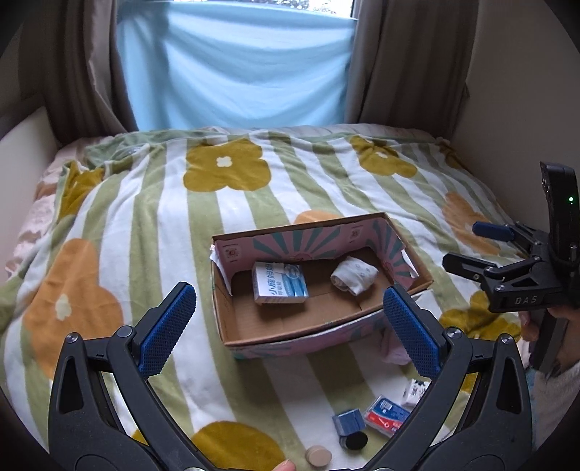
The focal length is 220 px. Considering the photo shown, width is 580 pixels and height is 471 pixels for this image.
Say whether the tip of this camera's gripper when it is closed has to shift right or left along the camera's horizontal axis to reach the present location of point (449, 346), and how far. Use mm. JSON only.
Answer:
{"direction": "right", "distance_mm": 55}

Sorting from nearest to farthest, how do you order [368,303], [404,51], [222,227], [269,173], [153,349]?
[153,349] < [368,303] < [222,227] < [269,173] < [404,51]

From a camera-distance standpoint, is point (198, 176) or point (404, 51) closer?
point (198, 176)

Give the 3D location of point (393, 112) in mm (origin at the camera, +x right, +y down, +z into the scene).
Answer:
(532, -566, 970)

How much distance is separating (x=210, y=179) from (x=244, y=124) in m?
0.58

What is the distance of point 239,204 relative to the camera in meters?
0.50

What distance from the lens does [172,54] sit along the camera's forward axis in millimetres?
648

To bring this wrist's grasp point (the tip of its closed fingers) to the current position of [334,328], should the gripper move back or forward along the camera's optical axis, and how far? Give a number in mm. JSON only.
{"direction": "forward", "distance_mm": 111}

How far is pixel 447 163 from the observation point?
0.85 meters

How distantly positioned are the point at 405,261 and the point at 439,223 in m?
0.30

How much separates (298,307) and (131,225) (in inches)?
14.33

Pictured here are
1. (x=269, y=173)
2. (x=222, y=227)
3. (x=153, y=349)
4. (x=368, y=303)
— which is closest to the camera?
(x=153, y=349)

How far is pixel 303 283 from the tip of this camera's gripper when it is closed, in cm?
24.8

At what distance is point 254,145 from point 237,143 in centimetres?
5.7

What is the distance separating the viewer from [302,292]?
0.35 meters

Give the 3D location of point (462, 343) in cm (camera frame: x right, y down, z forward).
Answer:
(6.1, 4.3, 5.2)

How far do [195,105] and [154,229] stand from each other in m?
0.74

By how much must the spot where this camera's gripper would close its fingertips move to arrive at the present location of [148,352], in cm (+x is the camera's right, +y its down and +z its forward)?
(-5.0, 1.2, -7.4)

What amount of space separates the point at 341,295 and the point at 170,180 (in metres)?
0.51

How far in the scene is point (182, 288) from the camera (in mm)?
95

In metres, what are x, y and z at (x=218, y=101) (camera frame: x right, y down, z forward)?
(-0.334, -0.554, 0.885)

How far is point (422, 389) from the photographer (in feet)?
0.78

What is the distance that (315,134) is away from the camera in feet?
2.79

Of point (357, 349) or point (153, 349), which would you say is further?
point (357, 349)

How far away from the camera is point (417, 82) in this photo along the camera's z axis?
0.84 meters

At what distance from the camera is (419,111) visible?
3.227 ft
